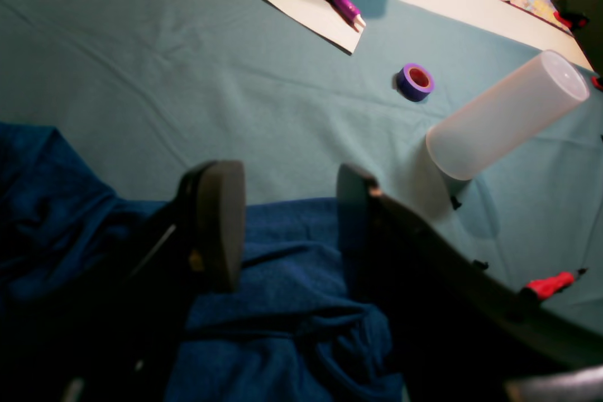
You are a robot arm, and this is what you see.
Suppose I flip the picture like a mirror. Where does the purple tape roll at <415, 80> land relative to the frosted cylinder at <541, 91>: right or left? Right
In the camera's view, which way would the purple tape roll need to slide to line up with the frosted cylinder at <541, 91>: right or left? Right
